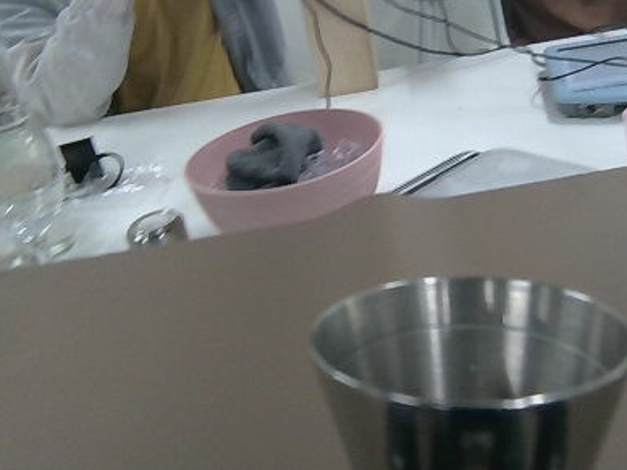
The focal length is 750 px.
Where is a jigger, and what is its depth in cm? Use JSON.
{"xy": [474, 414], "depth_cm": 15.1}
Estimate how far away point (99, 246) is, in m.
0.811
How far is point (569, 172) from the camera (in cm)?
72.4
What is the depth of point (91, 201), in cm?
91.3
